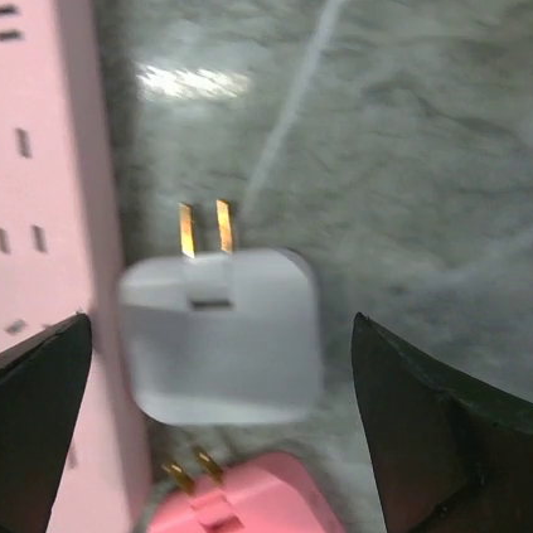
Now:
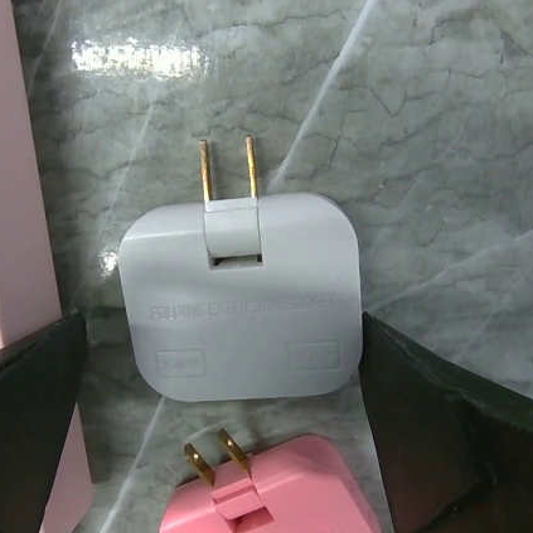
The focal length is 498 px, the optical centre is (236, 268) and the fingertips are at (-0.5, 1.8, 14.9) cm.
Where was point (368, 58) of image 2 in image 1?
[306, 125]
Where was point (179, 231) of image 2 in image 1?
[163, 280]
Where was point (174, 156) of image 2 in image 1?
[149, 212]
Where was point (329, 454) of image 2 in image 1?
[293, 469]
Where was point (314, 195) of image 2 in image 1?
[274, 251]
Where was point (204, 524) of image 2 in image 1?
[186, 529]
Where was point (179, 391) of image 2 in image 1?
[162, 413]
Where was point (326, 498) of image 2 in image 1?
[289, 510]
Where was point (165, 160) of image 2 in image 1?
[141, 215]
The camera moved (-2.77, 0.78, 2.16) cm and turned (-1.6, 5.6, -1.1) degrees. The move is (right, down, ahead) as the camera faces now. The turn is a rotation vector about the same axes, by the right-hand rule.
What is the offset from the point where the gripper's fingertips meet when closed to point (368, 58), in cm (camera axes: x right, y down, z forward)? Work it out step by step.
In image 1: (306, 125)
Lens distortion: small
Corrected for the turn = (306, 125) rotated by (1.6, -5.6, 1.1) degrees = (260, 112)
Parallax in x = 260 - 368 = -108 px
Pixels from centre = 260 - 236 = 24 px
Depth = (focal length · move right - pixels from centre · move ahead) / parallax = (498 · (-2.77) - 24 · 2.16) / (-108) = (-1379.46 - 51.84) / (-108) = -1431.3 / (-108) = 13.3 cm
Right of the camera = (x - centre x) · depth / focal length = (368 - 236) · 13.3 / 498 = 3.5 cm
Down from the camera = (y - centre y) · depth / focal length = (58 - 268) · 13.3 / 498 = -5.6 cm
From the fingertips = (right, down, depth) - fingertips = (3.5, -5.6, 13.3) - (-0.5, 1.8, 14.9) = (4.0, -7.4, -1.6) cm
Between the fingers? no
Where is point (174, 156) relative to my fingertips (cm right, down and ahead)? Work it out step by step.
In image 1: (149, 212)
Lens distortion: small
Corrected for the turn = (149, 212) rotated by (1.6, -5.6, 1.1) degrees = (99, 194)
Parallax in x = 99 - 174 = -75 px
Pixels from centre = 99 - 236 = -137 px
Depth = (focal length · move right - pixels from centre · move ahead) / parallax = (498 · (-2.77) - (-137) · 2.16) / (-75) = (-1379.46 - (-295.92)) / (-75) = -1083.54 / (-75) = 14.4 cm
Right of the camera = (x - centre x) · depth / focal length = (174 - 236) · 14.4 / 498 = -1.8 cm
Down from the camera = (y - centre y) · depth / focal length = (156 - 268) · 14.4 / 498 = -3.2 cm
From the fingertips = (right, down, depth) - fingertips = (-1.8, -3.2, 14.4) - (-0.5, 1.8, 14.9) = (-1.3, -5.0, -0.5) cm
Between the fingers? no
